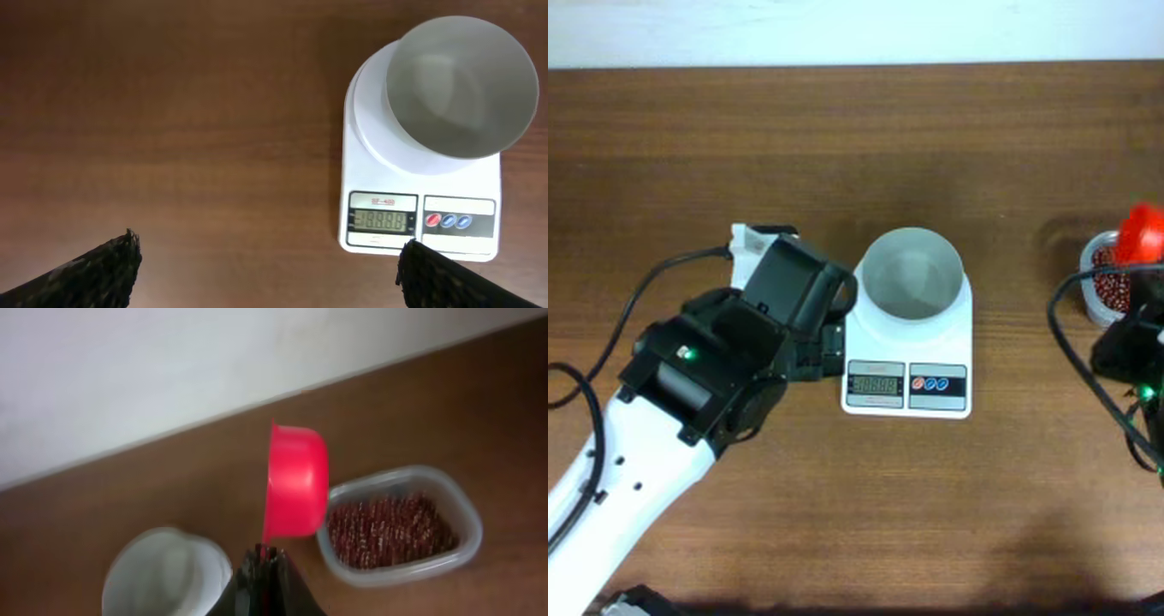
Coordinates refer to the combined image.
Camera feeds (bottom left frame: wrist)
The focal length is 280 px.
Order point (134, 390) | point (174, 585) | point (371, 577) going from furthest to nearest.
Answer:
point (134, 390)
point (174, 585)
point (371, 577)

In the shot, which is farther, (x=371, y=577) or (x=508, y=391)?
(x=508, y=391)

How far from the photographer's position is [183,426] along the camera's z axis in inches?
24.73

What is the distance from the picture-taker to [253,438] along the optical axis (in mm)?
558

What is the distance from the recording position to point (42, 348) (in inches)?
18.48

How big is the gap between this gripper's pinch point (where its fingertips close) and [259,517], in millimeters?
348

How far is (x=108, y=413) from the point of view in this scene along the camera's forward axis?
57.8 centimetres

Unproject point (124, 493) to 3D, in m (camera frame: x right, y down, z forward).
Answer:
(-0.296, 0.064, 0.557)

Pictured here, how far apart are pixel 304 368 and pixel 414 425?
9.27 inches

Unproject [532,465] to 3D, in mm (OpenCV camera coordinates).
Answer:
(355, 6, 374)

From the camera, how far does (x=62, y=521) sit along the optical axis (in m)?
0.553

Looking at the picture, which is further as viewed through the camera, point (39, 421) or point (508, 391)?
point (39, 421)

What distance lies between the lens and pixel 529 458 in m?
0.382

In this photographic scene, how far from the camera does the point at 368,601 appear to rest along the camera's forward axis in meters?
0.324

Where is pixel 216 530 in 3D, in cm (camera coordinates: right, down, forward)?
(-8.9, 10.9, 44.4)

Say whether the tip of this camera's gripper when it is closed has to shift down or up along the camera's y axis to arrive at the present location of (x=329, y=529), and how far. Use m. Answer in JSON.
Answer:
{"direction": "down", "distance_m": 0.046}

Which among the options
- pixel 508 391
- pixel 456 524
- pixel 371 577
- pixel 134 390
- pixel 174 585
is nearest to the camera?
pixel 371 577

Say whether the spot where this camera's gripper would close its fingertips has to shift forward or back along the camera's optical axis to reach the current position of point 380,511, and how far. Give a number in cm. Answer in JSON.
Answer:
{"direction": "forward", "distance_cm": 24.6}

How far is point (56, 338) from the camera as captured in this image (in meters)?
0.462

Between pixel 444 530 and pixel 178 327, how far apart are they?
1.639 feet

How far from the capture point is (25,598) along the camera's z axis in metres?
0.456

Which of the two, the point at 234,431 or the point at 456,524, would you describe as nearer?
the point at 456,524

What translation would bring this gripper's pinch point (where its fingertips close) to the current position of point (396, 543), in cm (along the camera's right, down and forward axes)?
(14.0, 5.7, 21.5)

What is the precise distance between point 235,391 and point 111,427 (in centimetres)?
28.6

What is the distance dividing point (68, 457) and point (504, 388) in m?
0.898

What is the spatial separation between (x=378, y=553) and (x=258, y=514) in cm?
19.5

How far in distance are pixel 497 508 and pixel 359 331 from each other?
1.228 feet
